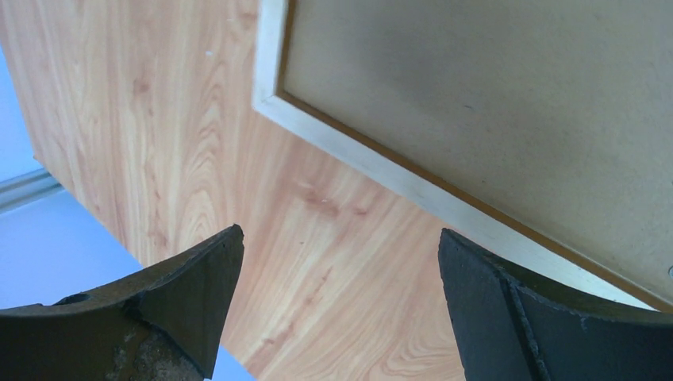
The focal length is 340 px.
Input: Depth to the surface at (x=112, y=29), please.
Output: 26.3 centimeters
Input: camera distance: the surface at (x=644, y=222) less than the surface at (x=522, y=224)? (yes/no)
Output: Yes
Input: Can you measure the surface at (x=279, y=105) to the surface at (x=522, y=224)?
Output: 13.6 centimeters
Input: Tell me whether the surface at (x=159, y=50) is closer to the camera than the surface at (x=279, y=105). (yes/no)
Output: No
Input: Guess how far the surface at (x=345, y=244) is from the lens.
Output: 22.9 centimeters
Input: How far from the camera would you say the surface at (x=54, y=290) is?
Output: 45.2 centimeters
